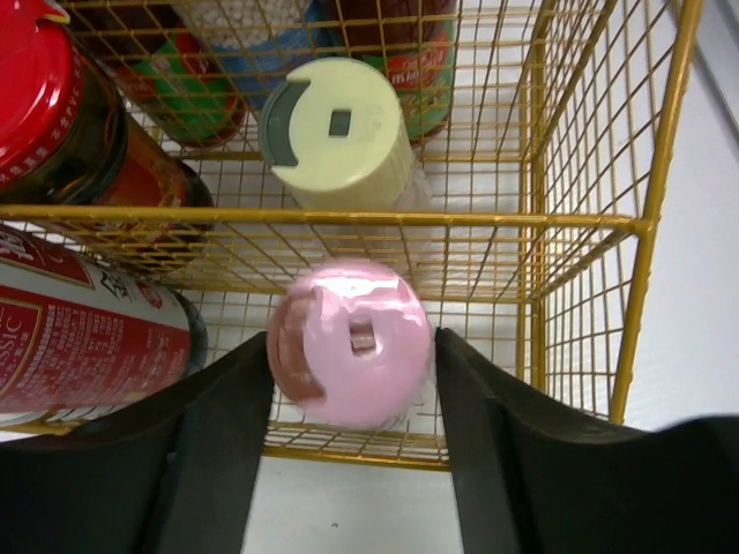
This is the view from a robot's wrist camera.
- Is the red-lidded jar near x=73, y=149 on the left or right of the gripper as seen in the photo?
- Left.
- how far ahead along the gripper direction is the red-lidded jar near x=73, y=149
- About 3.9 cm.
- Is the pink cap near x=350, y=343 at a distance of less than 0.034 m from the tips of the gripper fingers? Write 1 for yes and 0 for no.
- 1
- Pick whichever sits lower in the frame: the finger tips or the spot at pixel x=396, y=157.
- The finger tips.
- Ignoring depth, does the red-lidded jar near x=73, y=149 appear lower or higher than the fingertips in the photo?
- Higher.
